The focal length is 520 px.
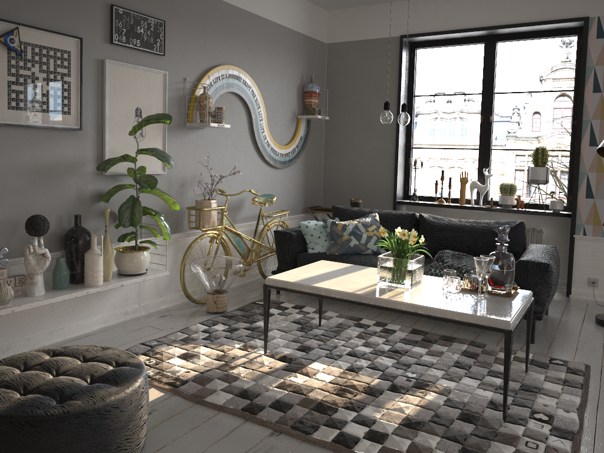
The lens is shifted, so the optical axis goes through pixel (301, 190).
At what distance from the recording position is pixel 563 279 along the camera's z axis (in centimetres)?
528

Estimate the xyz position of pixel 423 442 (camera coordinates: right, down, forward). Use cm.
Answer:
(53, 111, 229)

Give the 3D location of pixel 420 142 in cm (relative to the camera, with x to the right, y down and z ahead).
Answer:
(849, -347, 3746)

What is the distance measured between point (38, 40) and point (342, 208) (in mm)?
2953

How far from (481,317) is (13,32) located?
3036mm

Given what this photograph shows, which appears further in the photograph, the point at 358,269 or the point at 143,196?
the point at 143,196

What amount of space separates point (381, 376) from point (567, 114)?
112ft

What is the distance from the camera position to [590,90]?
15.9 feet

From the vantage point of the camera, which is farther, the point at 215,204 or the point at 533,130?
the point at 533,130

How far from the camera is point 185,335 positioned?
11.7 feet

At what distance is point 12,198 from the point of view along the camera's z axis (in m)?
3.14

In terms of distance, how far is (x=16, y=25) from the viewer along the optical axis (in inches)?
121

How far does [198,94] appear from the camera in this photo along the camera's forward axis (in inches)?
173

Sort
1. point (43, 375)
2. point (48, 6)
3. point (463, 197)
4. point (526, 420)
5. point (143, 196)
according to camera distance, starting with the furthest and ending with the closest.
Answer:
point (463, 197), point (143, 196), point (48, 6), point (526, 420), point (43, 375)

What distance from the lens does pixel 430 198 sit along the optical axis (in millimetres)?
5874

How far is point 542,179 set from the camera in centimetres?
504

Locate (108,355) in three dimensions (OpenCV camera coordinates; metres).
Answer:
(-0.87, 0.74, 2.34)

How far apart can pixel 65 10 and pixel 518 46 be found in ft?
115

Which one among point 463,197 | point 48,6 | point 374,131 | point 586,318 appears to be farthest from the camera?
point 374,131

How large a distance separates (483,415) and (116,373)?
174 centimetres

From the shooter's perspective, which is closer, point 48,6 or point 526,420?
point 526,420

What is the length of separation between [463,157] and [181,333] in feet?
114

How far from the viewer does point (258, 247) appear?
16.3ft
